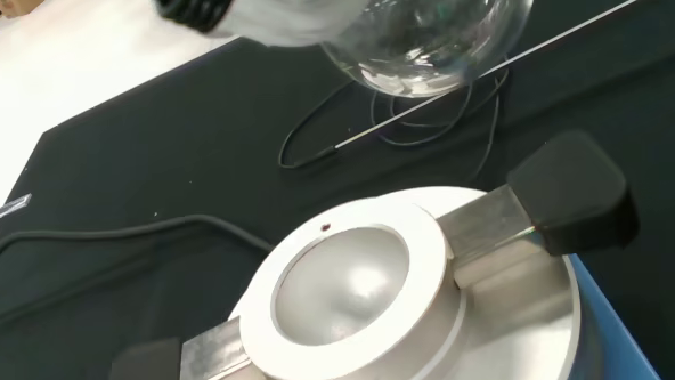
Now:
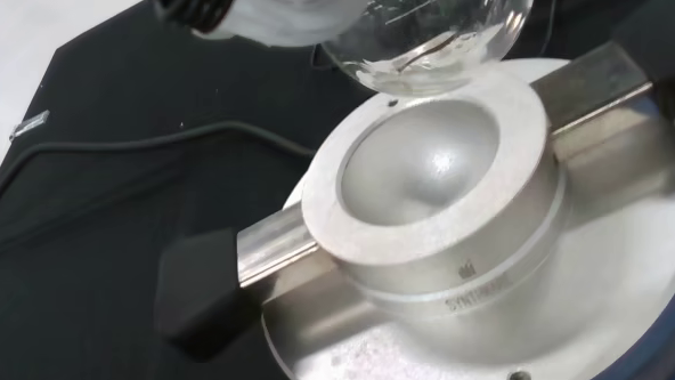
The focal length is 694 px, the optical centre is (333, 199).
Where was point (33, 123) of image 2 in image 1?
[15, 206]
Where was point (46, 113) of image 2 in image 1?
[28, 196]
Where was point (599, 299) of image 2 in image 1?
out of view
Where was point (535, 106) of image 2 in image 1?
[439, 240]
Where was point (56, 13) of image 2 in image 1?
[50, 86]
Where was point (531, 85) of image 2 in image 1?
[437, 220]
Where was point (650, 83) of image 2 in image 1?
[532, 227]
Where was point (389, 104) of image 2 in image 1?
[322, 228]
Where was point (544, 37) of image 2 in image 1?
[484, 150]
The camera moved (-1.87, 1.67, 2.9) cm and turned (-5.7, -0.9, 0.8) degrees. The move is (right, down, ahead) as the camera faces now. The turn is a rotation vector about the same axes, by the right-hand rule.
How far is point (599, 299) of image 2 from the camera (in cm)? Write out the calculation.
In image 1: out of view, so can't triangulate
Depth ~ 18.0 cm
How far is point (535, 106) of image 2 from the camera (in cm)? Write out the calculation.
In image 1: (439, 240)
Lens distortion: small
With the camera's turn undone = (439, 240) rotated by (5.7, 0.9, -0.8) degrees = (450, 169)
Shift in x = 450 - 535 = -85 px
Pixels from centre = 450 - 333 = 117 px
Depth = (focal length * move right - pixels from centre * move ahead) / shift = (694 * (-1.87) - 117 * 2.9) / (-85) = (-1297.78 - 339.3) / (-85) = -1637.08 / (-85) = 19.3 cm
